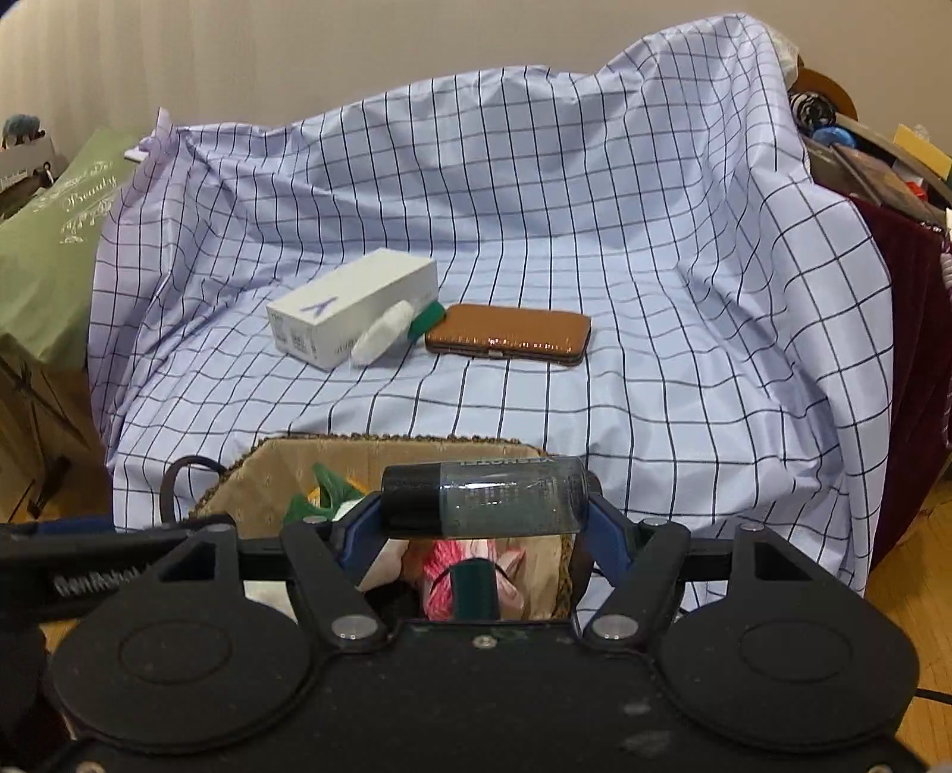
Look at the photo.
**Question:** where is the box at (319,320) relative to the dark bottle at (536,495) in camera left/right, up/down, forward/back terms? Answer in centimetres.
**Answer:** left by 17.0 cm, up by 9.4 cm and forward by 26.6 cm

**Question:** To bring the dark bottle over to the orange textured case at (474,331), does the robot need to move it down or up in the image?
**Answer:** up

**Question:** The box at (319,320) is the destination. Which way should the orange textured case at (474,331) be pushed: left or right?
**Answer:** left

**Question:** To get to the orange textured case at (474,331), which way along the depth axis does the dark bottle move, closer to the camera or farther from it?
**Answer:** farther

